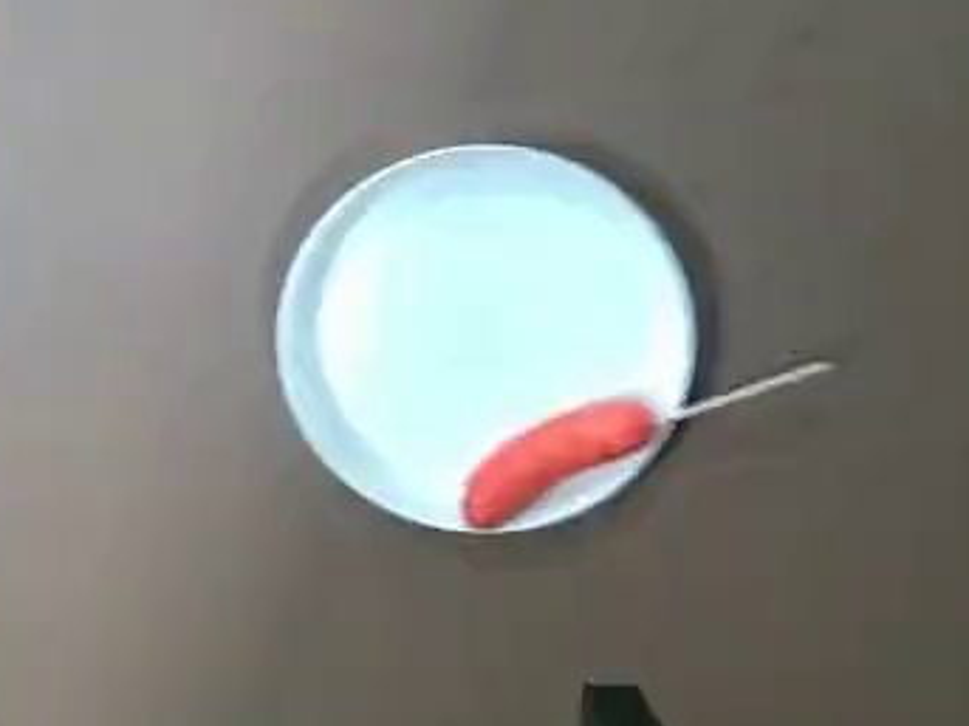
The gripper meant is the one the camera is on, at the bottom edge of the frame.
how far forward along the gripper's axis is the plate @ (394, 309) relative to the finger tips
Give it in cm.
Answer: 35.2 cm along the approach axis.
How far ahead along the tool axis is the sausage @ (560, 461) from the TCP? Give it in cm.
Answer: Still 32.9 cm.
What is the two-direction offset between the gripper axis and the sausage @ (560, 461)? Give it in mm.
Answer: Move the gripper 112 mm right and 52 mm down.
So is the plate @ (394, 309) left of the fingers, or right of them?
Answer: From what I can see, right.
